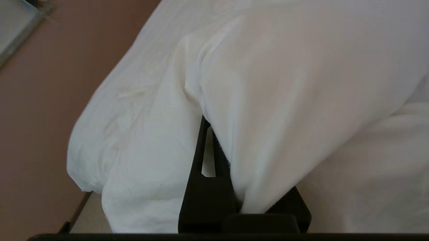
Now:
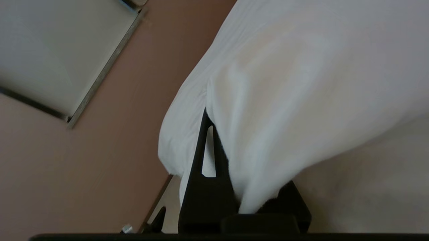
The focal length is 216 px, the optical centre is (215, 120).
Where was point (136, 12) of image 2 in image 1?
[36, 8]
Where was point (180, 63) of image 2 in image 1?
[96, 70]
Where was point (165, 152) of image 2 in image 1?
[74, 166]
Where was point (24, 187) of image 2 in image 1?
out of view
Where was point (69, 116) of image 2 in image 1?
out of view
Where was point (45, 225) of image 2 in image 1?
out of view
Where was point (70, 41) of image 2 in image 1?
out of view
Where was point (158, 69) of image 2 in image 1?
[67, 75]
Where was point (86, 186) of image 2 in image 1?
out of view
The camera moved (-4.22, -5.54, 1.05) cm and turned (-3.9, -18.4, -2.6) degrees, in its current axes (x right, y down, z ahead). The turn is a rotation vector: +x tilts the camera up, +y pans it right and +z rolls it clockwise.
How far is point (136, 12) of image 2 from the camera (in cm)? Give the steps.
Match in image 1: (36, 8)
Lens distortion: small
Corrected for the turn = (36, 8) rotated by (3.9, 18.4, 2.6) degrees = (132, 5)
Disparity in y = 5 − 12 = -7 px, too small to triangulate
Estimated depth ≈ 155.2 cm
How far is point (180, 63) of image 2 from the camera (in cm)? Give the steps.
Match in image 1: (96, 70)
Lens distortion: small
Corrected for the turn = (96, 70) rotated by (3.9, 18.4, 2.6) degrees = (176, 57)
Disparity in y = 57 − 63 = -6 px, too small to triangulate
Estimated depth ≈ 179.3 cm
